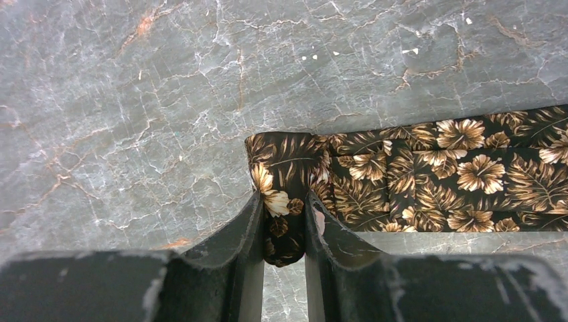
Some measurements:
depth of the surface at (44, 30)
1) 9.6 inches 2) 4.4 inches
1) 9.6 inches
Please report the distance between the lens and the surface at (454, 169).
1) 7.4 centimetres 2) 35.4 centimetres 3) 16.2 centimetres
3) 16.2 centimetres
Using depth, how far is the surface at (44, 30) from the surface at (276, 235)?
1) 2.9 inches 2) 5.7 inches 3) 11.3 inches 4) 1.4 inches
3) 11.3 inches
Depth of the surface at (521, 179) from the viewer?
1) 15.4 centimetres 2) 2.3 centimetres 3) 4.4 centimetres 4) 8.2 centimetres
1) 15.4 centimetres
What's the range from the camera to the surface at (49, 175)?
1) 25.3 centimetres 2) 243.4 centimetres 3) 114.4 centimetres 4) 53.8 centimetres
1) 25.3 centimetres
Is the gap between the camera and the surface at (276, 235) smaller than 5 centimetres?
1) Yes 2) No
2) No
